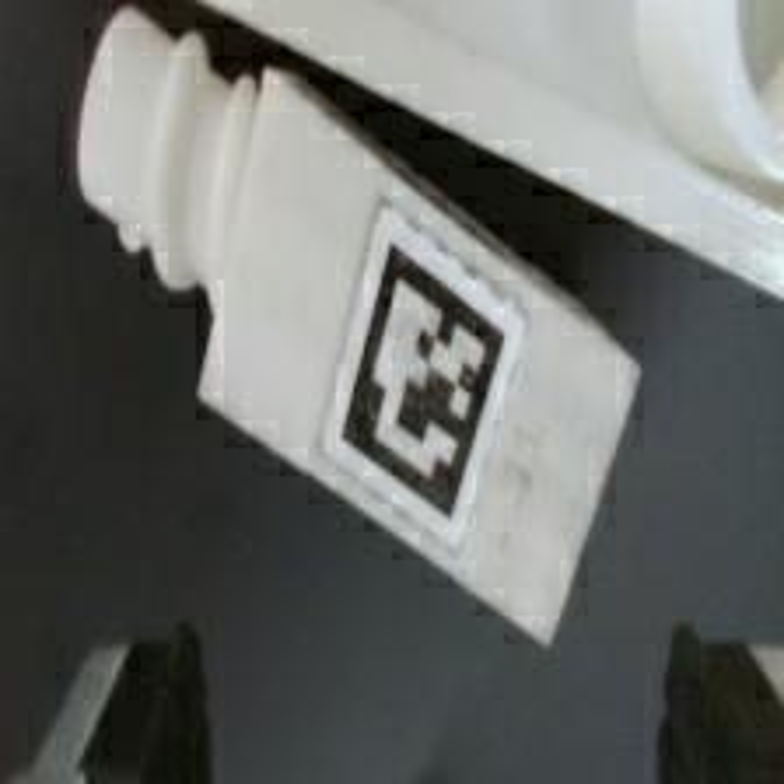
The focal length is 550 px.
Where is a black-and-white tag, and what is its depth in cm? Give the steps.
Position in the image: (432, 351)
Opposite edges: (348, 354), (502, 402)
Apparent size = sqrt((502 - 348)^2 + (402 - 354)^2) = 161 px
Actual size: about 2.5 cm
Depth = focal length * actual size / apparent size = 550 * 2.5 / 161 = 8.5 cm
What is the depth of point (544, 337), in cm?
8.7
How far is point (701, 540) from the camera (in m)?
0.126
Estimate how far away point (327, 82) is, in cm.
10.9
